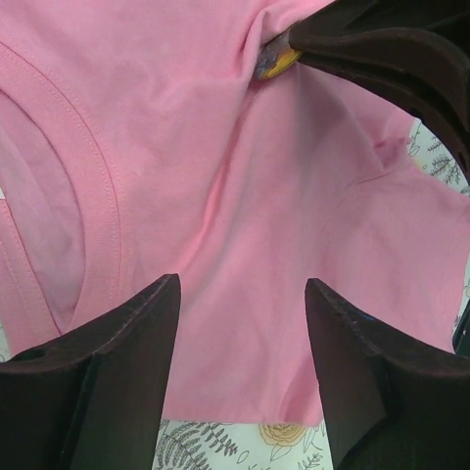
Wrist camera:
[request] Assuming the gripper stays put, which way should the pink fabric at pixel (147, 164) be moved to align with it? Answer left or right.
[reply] right
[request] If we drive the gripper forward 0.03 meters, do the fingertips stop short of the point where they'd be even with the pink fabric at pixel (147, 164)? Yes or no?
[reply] yes
